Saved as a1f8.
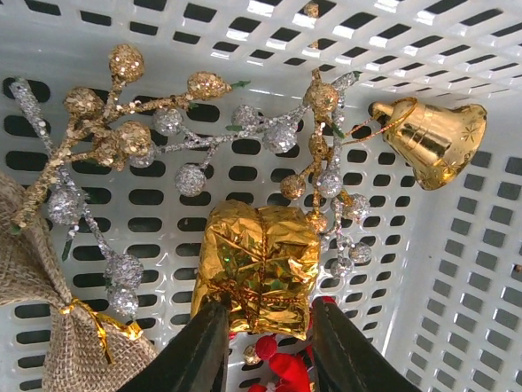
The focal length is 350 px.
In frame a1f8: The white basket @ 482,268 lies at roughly 14.7 centimetres from the camera.
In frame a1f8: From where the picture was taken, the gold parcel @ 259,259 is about 9.9 centimetres away.
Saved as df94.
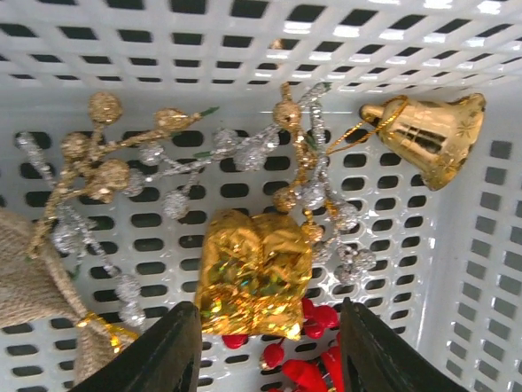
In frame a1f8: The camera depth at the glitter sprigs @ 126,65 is 8.9 centimetres.
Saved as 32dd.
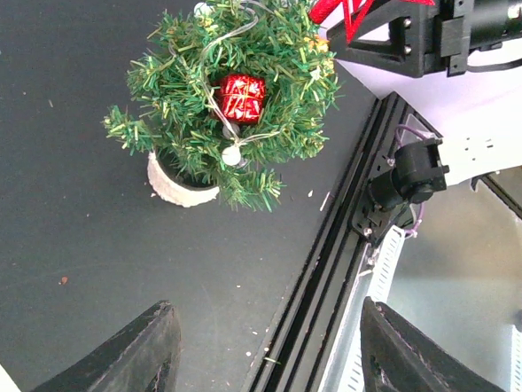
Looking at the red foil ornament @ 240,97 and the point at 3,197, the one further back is the point at 3,197.
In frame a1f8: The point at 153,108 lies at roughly 10.3 centimetres from the camera.
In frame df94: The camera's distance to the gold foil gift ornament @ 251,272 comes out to 10.6 centimetres.
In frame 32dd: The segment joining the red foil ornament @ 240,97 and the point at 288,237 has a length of 29.6 centimetres.
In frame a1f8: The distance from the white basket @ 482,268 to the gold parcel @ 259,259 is 10.9 centimetres.
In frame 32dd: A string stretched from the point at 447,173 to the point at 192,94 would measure 40.8 centimetres.
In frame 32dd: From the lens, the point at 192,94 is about 25.9 centimetres away.
